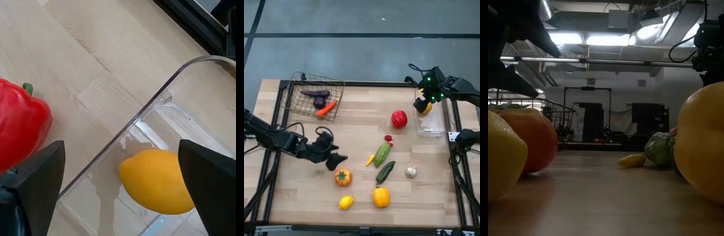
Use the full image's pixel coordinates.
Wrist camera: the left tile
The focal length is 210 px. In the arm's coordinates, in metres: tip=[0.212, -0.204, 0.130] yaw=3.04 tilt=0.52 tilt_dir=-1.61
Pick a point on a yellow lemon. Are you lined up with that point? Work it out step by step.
Yellow lemon: at (159, 180)
Going straight down, the gripper lands at: (113, 153)
Error right in the image ≈ 0.037 m
Error up in the image ≈ -0.022 m
Image right, in the arm's axes = (cos(yaw), sin(yaw)) = (cos(3.04), sin(3.04)) = (-0.995, 0.101)
Image up, in the arm's axes = (-sin(yaw), cos(yaw)) = (-0.101, -0.995)
Move = error right · image right + error up · image up = 0.037 · (-0.995, 0.101) + (-0.022) · (-0.101, -0.995) = (-0.035, 0.026) m
New position = tip + move = (0.212, -0.204) + (-0.035, 0.026) = (0.177, -0.178) m
Length of the move = √((-0.035)² + 0.026²) = 0.044 m
Lined up (within 0.02 m)? 0.044 ≥ 0.02, so no
